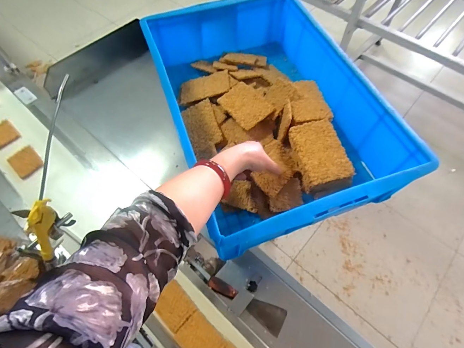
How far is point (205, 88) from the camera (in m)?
0.729
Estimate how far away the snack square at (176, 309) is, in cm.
57.2
